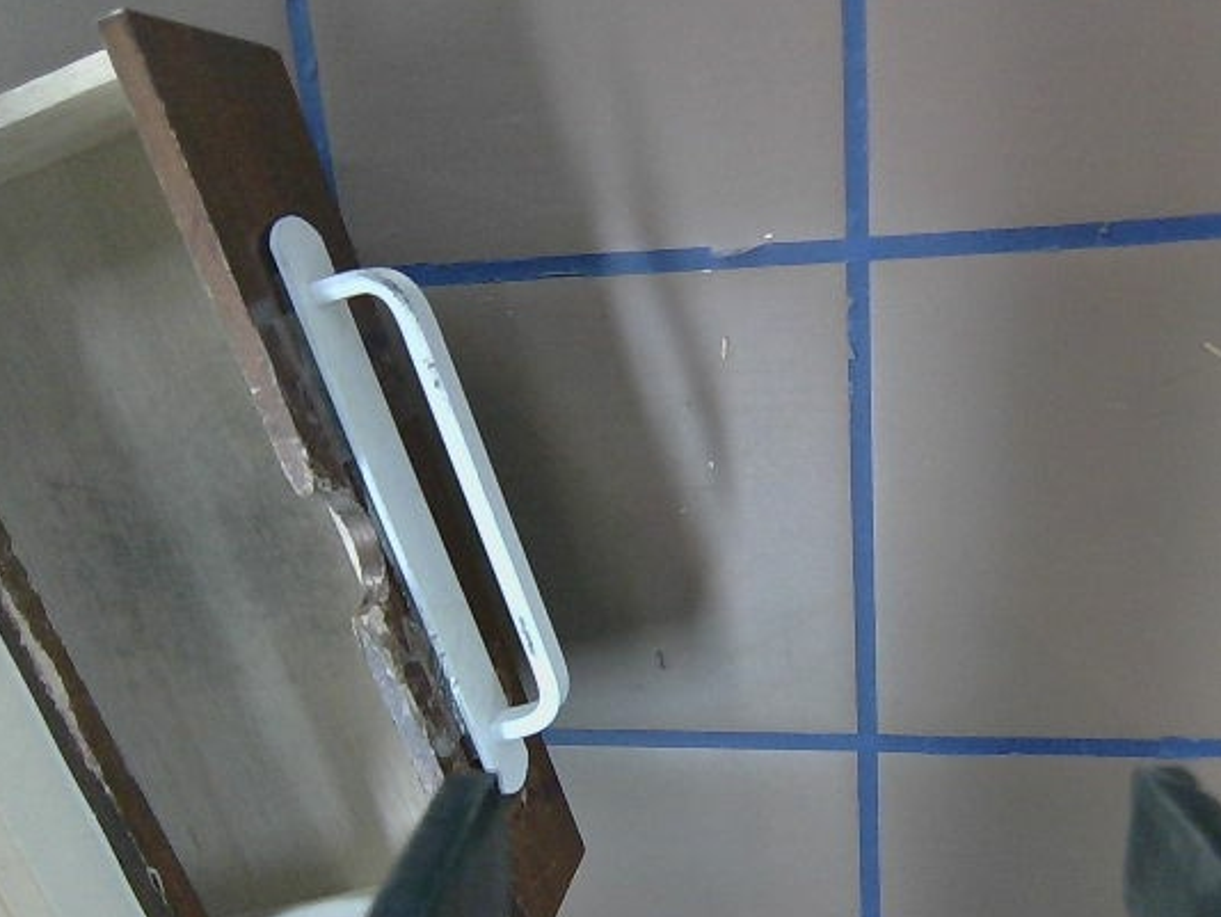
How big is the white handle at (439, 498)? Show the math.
Physical size ≈ 16.0 cm
Edge pixels: (349, 272), (533, 733)
Apparent size = √((533 - 349)² + (733 - 272)²) = 496 px
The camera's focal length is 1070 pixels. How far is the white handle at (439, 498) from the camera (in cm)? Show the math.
Distance = focal length · physical size / apparent size = 1070 · 16.0 / 496 = 34.5 cm
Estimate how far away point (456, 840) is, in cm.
12.5
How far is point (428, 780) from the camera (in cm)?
35.7
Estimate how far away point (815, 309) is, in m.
0.460
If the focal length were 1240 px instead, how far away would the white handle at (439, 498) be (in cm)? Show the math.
Distance = focal length · physical size / apparent size = 1240 · 16.0 / 496 = 40.0 cm
